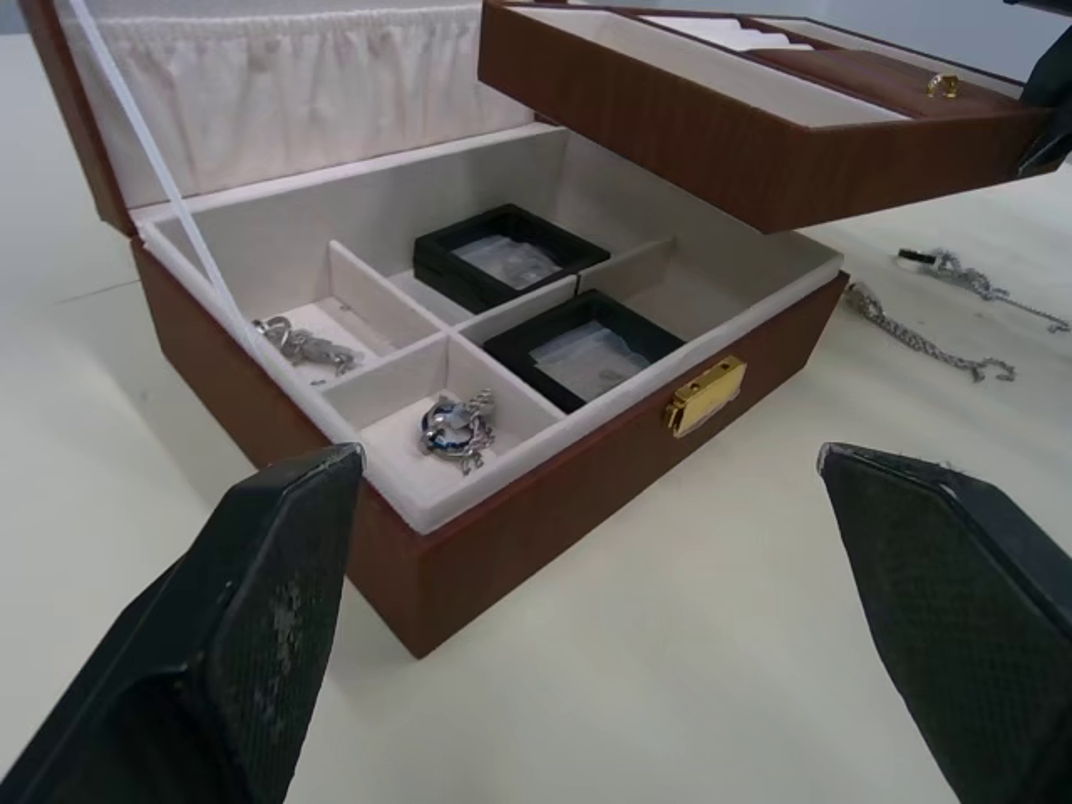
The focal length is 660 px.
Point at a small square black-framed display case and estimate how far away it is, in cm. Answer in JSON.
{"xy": [441, 268], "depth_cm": 30.1}
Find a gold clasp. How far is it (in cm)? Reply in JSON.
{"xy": [697, 401], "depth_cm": 20.7}
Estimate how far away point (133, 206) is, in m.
0.238
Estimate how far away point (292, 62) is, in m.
0.260
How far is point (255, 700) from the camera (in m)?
0.063
